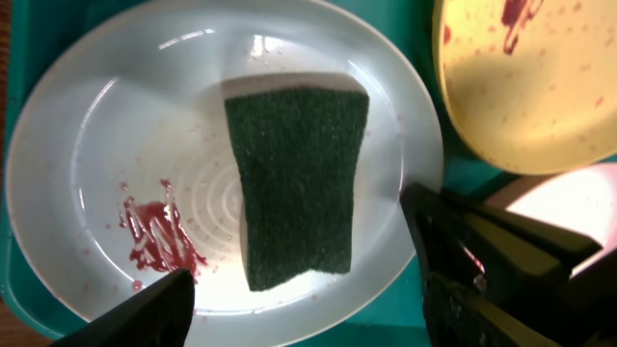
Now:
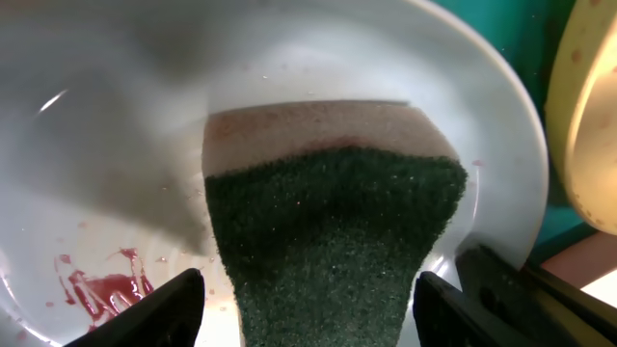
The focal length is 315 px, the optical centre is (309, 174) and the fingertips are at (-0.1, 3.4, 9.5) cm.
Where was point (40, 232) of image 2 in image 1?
[110, 163]
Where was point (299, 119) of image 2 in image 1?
[276, 78]
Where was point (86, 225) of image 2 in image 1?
[140, 159]
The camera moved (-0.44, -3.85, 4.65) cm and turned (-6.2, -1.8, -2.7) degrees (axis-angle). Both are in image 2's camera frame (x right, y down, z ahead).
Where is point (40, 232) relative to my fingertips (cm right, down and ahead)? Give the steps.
Match in image 1: (110, 163)
Lens distortion: small
Corrected for the turn = (110, 163) rotated by (6.2, 1.8, 2.7) degrees = (123, 120)
Shift in y = 120 - 232 = -112 px
Pixels from centre = 120 - 174 = -54 px
Depth = (focal length * move down - pixels from centre * move ahead) / shift = (315 * (-3.85) - (-54) * 4.65) / (-112) = (-1212.75 - (-251.1)) / (-112) = -961.65 / (-112) = 8.6 cm
Right of the camera = (x - centre x) * depth / focal length = (40 - 309) * 8.6 / 315 = -7.3 cm
Down from the camera = (y - centre y) * depth / focal length = (232 - 174) * 8.6 / 315 = 1.6 cm
Offset = (right, down, depth) - fingertips = (-7.3, 1.6, 8.6) - (-0.1, 3.4, 9.5) = (-7.2, -1.8, -0.9) cm
Is that point where the fingertips would close? no
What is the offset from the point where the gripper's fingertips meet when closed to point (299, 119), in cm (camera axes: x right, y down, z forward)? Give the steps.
Match in image 1: (276, 78)
Lens distortion: small
Corrected for the turn = (276, 78) rotated by (6.2, 1.8, 2.7) degrees = (290, 38)
Shift in y = 38 - 119 = -81 px
Pixels from centre = 38 - 174 = -136 px
Depth = (focal length * move down - pixels from centre * move ahead) / shift = (315 * (-3.85) - (-136) * 4.65) / (-81) = (-1212.75 - (-632.4)) / (-81) = -580.35 / (-81) = 7.2 cm
Right of the camera = (x - centre x) * depth / focal length = (299 - 309) * 7.2 / 315 = -0.2 cm
Down from the camera = (y - centre y) * depth / focal length = (119 - 174) * 7.2 / 315 = -1.3 cm
Offset = (right, down, depth) - fingertips = (-0.2, -1.3, 7.2) - (-0.1, 3.4, 9.5) = (-0.1, -4.7, -2.3) cm
Is that point where the fingertips would close? no
